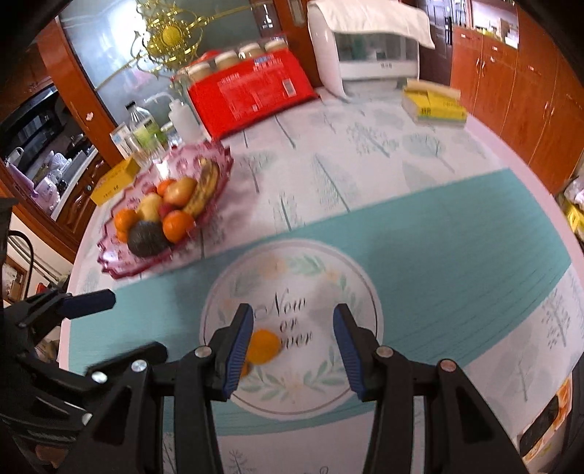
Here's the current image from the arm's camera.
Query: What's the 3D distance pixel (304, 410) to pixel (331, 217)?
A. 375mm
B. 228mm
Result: B
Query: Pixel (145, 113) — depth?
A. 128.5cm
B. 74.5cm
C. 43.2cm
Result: C
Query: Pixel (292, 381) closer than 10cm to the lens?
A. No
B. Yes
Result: A
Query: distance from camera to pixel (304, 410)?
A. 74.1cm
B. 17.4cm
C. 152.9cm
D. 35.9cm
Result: B
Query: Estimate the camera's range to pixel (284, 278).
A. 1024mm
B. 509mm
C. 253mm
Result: C
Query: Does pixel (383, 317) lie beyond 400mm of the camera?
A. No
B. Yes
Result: A
